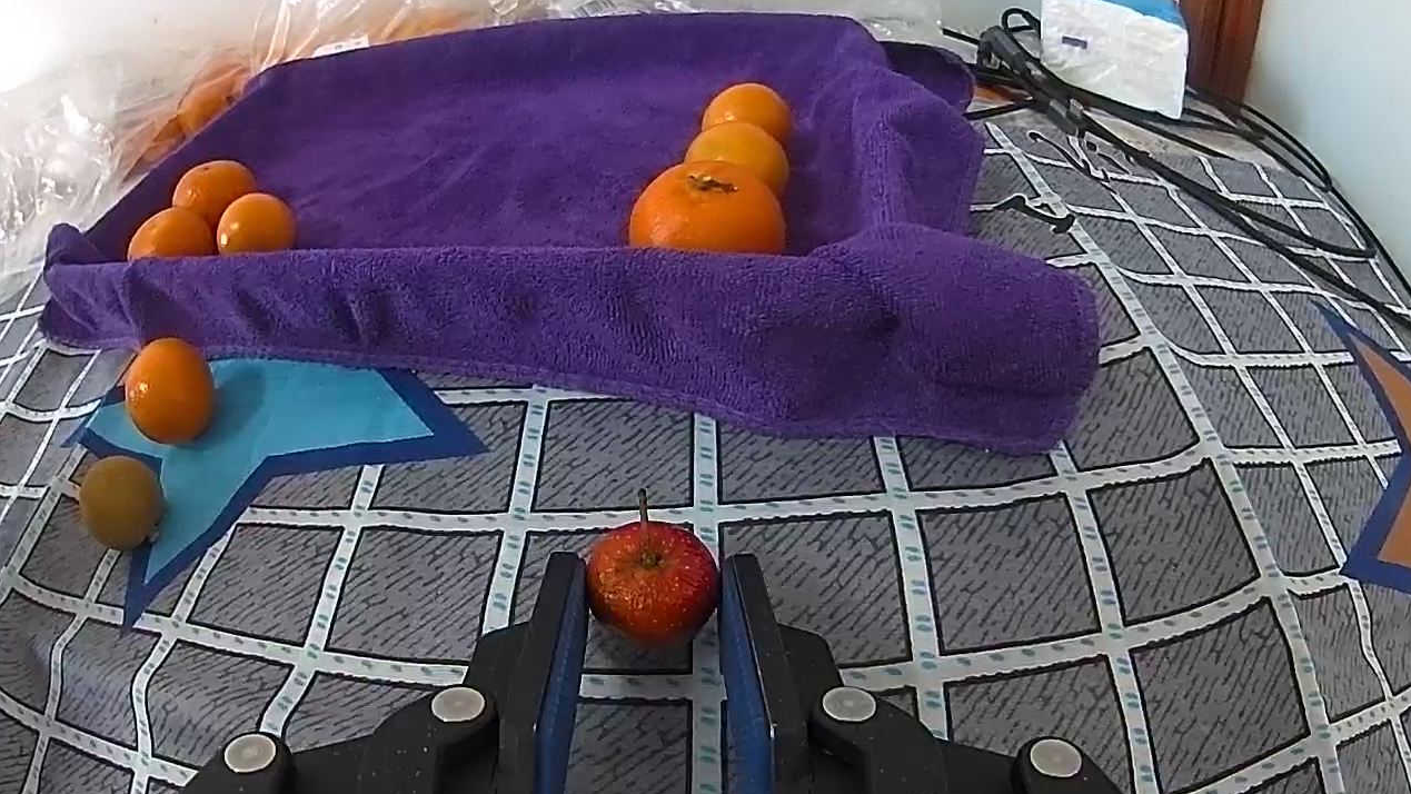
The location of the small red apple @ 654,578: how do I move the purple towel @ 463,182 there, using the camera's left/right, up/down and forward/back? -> right: 7.5 cm, then down: 11.5 cm, then back: 14.5 cm
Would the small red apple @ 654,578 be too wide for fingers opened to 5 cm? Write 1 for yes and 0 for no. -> 0
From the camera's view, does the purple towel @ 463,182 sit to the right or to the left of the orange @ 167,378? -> right
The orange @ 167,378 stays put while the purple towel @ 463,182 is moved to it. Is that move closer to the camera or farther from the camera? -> closer
